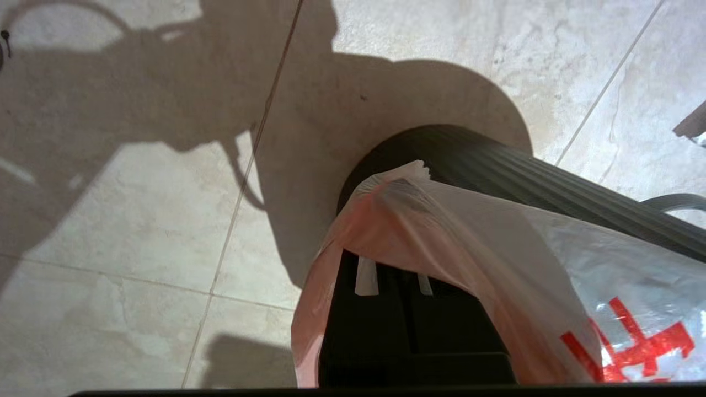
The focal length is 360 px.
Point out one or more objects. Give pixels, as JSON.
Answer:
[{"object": "ribbed bin wall", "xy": [512, 166]}, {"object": "pinched hem", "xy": [453, 231]}]

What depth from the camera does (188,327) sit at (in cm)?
40.6

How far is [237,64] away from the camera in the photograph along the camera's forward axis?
0.295m

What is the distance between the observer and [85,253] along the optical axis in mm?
347

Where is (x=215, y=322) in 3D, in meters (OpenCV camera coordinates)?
(-0.159, 0.135, 0.409)

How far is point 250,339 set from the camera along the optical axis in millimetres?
429

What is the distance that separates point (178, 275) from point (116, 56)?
21.4cm

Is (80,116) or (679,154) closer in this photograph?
(80,116)

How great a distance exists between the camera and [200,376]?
442 mm

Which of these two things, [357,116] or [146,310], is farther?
[146,310]

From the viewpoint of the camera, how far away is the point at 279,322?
424mm

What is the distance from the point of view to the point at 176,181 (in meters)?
0.330

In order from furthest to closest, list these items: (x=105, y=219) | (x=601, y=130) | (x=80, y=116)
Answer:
(x=601, y=130)
(x=105, y=219)
(x=80, y=116)

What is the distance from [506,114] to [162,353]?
463 mm

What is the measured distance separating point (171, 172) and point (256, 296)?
0.539 ft

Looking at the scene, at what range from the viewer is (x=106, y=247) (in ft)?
1.141

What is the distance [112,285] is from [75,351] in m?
0.103

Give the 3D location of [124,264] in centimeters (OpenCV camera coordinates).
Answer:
(-23.2, 6.1, 35.9)
